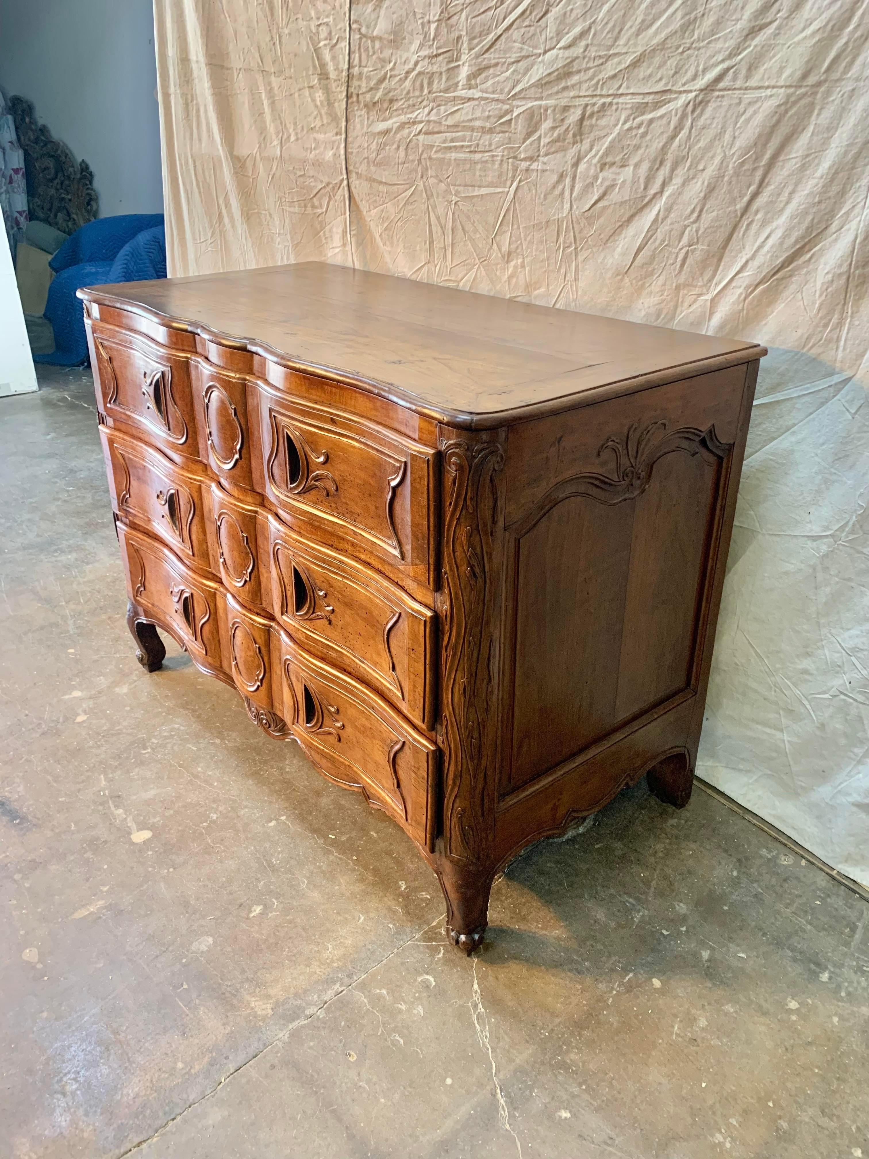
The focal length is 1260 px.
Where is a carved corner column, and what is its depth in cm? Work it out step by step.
Position in the image: (471, 672)
Edge pixels: (466, 946), (471, 431)
Apparent span = √((471 − 466)² + (946 − 431)²) = 515 px
Actual span ≈ 79.5 cm
Depth = focal length × actual span ÷ apparent span = 1260 × 79.5 ÷ 515 = 194.5 cm
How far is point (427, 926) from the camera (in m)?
2.260
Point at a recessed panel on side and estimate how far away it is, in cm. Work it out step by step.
Position in the image: (606, 608)
Edge pixels: (512, 789), (693, 438)
Apparent span = √((693 − 512)² + (789 − 438)²) = 395 px
Actual span ≈ 66.6 cm
Depth = focal length × actual span ÷ apparent span = 1260 × 66.6 ÷ 395 = 212.4 cm
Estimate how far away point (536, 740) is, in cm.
211.1
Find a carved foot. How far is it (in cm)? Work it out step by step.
Position in the image: (465, 902)
Edge pixels: (461, 862), (471, 953)
Apparent span = √((471 − 461)² + (953 − 862)²) = 92 px
Actual span ≈ 15.6 cm
Depth = focal length × actual span ÷ apparent span = 1260 × 15.6 ÷ 92 = 213.7 cm
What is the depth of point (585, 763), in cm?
222.5
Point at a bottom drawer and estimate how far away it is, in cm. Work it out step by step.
Position in the image: (288, 687)
Edge pixels: (117, 527), (435, 806)
Apparent span = √((435 − 117)² + (806 − 527)²) = 423 px
Actual span ≈ 79.8 cm
Depth = focal length × actual span ÷ apparent span = 1260 × 79.8 ÷ 423 = 237.7 cm
